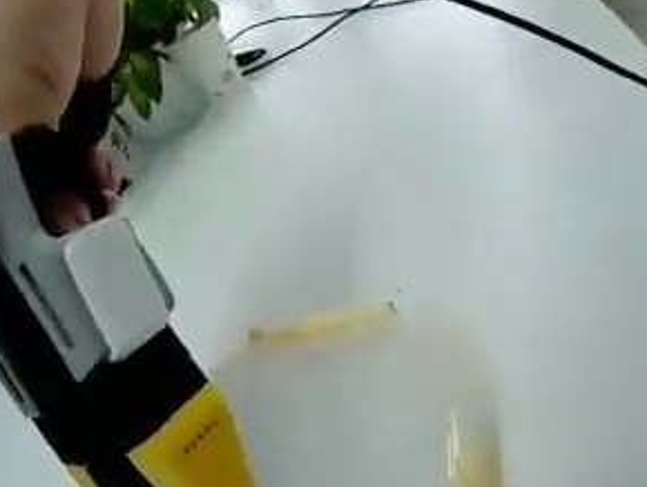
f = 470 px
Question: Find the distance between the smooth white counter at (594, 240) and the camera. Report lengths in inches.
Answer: 9 inches or so.

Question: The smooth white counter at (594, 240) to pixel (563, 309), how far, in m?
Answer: Close to 0.05 meters.

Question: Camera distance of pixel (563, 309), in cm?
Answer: 21 centimeters or so.

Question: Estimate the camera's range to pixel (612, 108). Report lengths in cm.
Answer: Pixel (612, 108) sits about 29 centimeters away.

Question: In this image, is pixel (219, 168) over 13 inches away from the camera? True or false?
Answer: true

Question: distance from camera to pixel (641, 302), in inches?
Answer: Approximately 7 inches.

